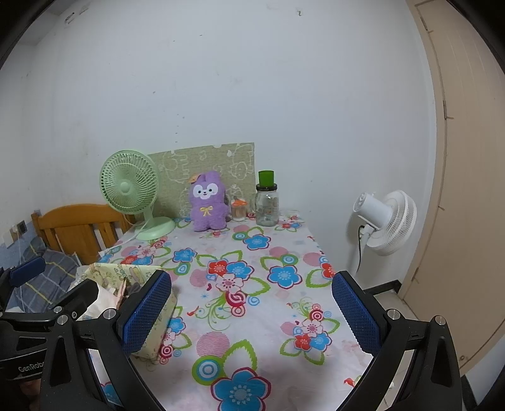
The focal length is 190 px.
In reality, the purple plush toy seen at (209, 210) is 12 centimeters wide.
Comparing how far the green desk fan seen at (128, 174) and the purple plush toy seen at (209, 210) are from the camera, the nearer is the green desk fan.
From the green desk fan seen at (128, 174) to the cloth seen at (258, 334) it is 55 centimeters.
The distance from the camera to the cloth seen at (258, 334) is 30 centimeters.
